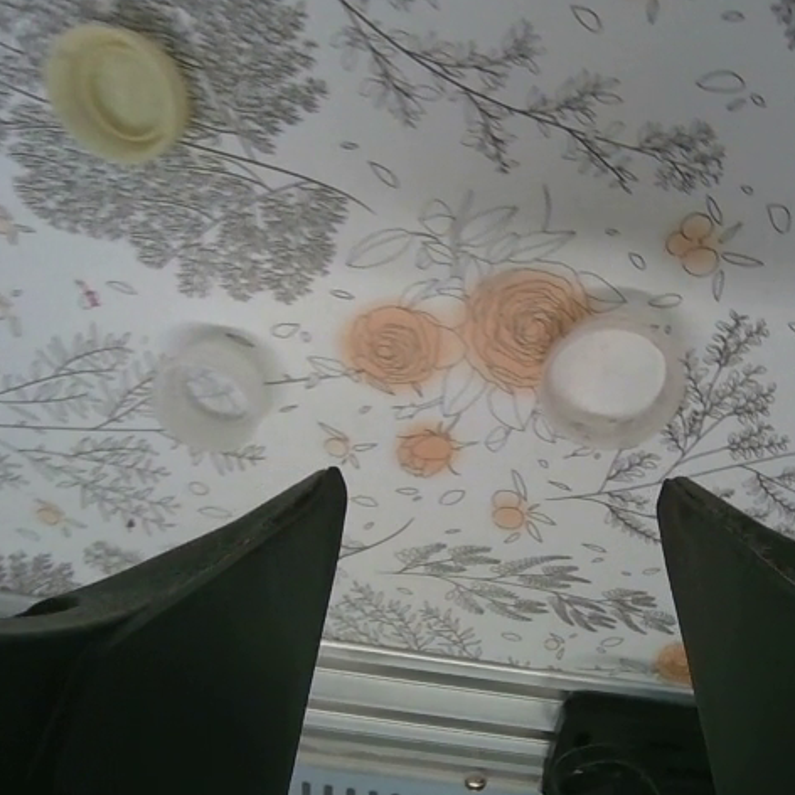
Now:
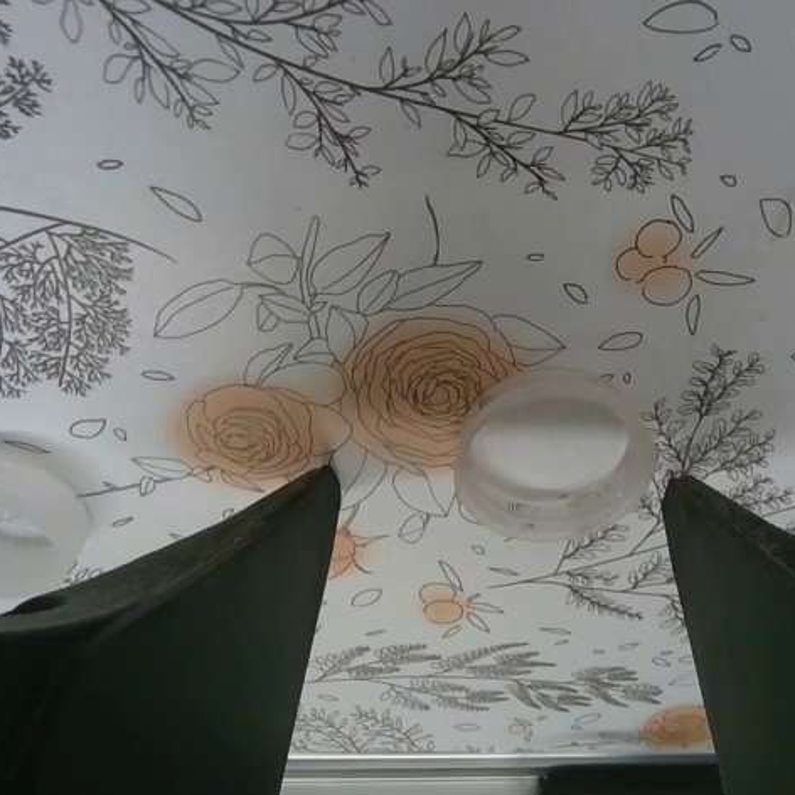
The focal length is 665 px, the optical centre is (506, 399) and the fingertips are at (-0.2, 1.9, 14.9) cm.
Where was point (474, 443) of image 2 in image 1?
[551, 370]
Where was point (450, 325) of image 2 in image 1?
[548, 277]
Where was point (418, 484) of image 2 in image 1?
[506, 400]
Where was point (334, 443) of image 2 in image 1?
[452, 360]
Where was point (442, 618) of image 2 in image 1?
[506, 524]
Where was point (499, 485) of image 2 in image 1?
[565, 407]
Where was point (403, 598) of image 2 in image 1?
[479, 501]
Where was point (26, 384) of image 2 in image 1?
[253, 292]
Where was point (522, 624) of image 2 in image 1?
[569, 537]
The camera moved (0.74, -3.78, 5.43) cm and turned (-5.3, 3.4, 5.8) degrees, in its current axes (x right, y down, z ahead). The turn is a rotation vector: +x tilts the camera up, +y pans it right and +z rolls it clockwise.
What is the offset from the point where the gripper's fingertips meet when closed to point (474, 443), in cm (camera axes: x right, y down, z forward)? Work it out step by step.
Same point in image 1: (551, 370)
Lens distortion: small
Without the rotation = (551, 370) rotated by (5.3, -3.4, -5.8) degrees = (505, 306)
Shift in y = 306 - 443 = -137 px
Pixels from centre = 306 - 399 = -93 px
Depth = (focal length × move down - pixels from centre × move ahead) / shift = (665 × (-3.78) - (-93) × 5.43) / (-137) = (-2513.7 - (-504.99)) / (-137) = -2008.71 / (-137) = 14.7 cm
Right of the camera = (x - centre x) × depth / focal length = (474 - 506) × 14.7 / 665 = -0.7 cm
Down from the camera = (y - centre y) × depth / focal length = (443 - 399) × 14.7 / 665 = 1.0 cm
Offset = (right, down, depth) - fingertips = (-0.7, 1.0, 14.7) - (-0.2, 1.9, 14.9) = (-0.5, -0.9, -0.2) cm
Between the fingers? maybe
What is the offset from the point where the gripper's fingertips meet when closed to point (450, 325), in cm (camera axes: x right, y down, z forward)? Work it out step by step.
Same point in image 1: (548, 277)
Lens distortion: small
Without the rotation = (548, 277) rotated by (5.3, -3.4, -5.8) degrees = (493, 211)
Shift in y = 211 - 325 = -114 px
Pixels from centre = 211 - 399 = -188 px
Depth = (focal length × move down - pixels from centre × move ahead) / shift = (665 × (-3.78) - (-188) × 5.43) / (-114) = (-2513.7 - (-1020.84)) / (-114) = -1492.86 / (-114) = 13.1 cm
Right of the camera = (x - centre x) × depth / focal length = (450 - 506) × 13.1 / 665 = -1.1 cm
Down from the camera = (y - centre y) × depth / focal length = (325 - 399) × 13.1 / 665 = -1.5 cm
Offset = (right, down, depth) - fingertips = (-1.1, -1.5, 13.1) - (-0.2, 1.9, 14.9) = (-0.9, -3.4, -1.8) cm
Between the fingers? no
